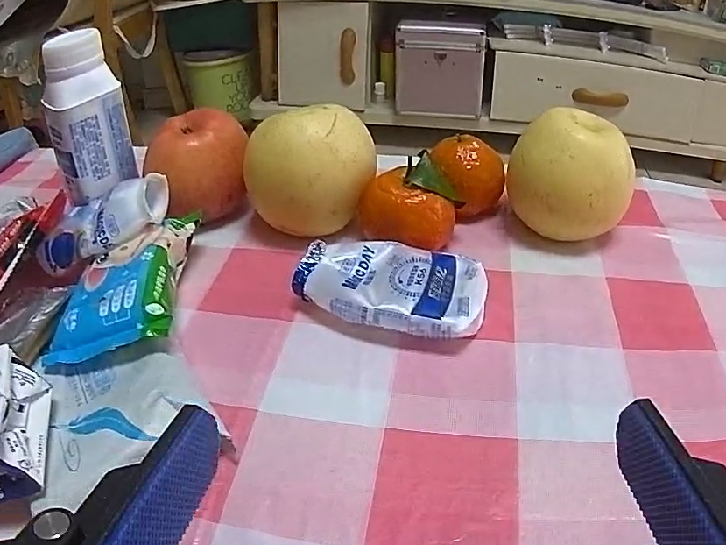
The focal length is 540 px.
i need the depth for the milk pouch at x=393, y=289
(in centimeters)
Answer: Roughly 25.4 centimeters.
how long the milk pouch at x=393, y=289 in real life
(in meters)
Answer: Roughly 0.094 meters.
